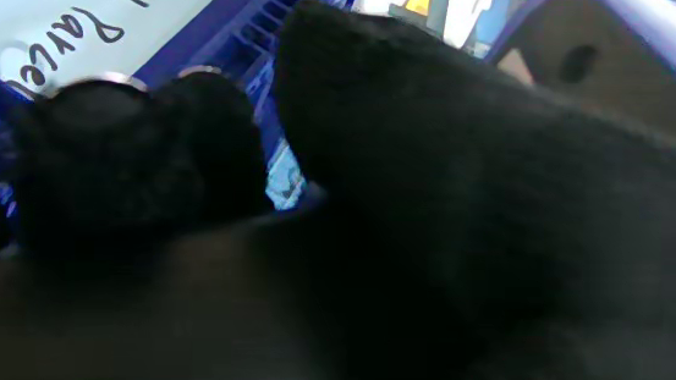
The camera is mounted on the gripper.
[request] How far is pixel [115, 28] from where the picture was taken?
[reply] 0.258 m.
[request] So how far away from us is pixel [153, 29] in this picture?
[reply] 0.262 m.
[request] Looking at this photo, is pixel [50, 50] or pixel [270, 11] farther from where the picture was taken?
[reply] Pixel [270, 11].
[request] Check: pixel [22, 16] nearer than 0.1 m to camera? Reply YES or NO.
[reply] NO.
